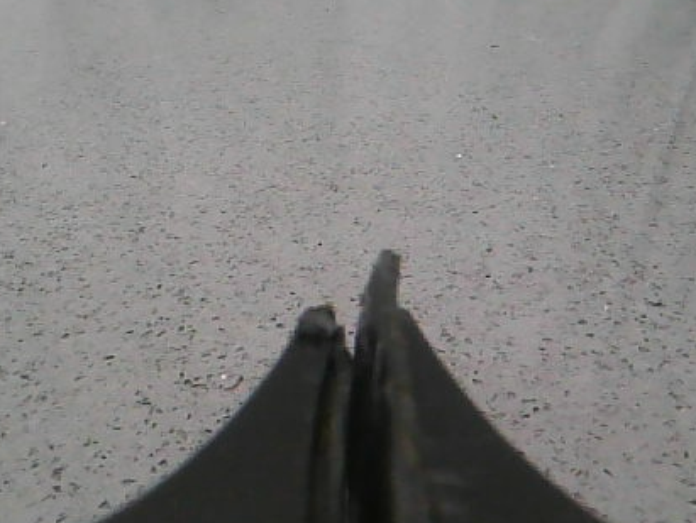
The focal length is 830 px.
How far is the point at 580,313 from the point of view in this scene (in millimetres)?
282

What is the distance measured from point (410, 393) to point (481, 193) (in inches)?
11.14

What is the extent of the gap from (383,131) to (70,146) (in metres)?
0.163

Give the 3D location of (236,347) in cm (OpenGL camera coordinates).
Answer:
(-3.6, -2.7, -27.1)

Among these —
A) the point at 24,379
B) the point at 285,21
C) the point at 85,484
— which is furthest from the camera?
the point at 285,21

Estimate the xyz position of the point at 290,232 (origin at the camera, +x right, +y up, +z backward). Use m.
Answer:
(-0.023, 0.012, -0.339)

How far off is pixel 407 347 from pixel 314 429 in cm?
2.3

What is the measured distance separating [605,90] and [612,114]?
42 mm

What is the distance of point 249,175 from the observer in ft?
1.283

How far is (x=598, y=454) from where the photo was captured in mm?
225

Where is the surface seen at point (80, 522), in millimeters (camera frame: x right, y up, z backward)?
(-64, -62, -210)

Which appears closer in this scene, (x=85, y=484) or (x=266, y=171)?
(x=85, y=484)

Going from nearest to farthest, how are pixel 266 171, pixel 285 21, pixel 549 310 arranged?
pixel 549 310, pixel 266 171, pixel 285 21

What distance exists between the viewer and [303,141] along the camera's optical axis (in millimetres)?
429

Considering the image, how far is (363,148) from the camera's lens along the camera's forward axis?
16.52 inches

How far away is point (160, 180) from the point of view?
389 mm

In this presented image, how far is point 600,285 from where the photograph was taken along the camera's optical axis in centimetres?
29.8

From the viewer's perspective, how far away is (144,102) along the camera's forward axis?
1.606ft

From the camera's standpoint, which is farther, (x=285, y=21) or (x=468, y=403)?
(x=285, y=21)

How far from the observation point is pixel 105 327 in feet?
0.928

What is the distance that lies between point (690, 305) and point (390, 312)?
7.97 inches

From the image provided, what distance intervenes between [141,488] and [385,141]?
250 mm

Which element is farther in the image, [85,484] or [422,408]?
[85,484]
